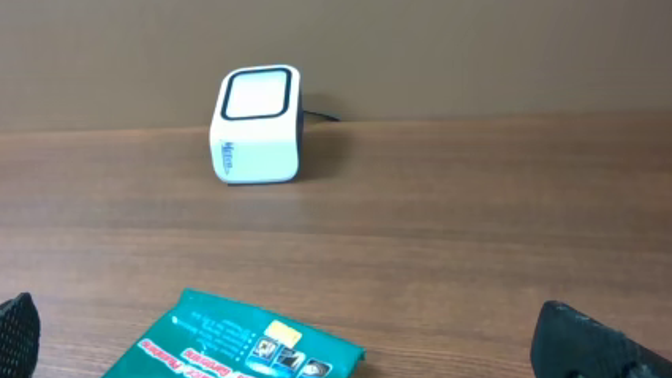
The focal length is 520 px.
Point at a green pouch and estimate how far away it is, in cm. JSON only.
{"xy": [230, 366], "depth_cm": 30.1}
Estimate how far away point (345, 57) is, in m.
0.607
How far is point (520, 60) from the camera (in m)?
0.565
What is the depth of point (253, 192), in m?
0.516
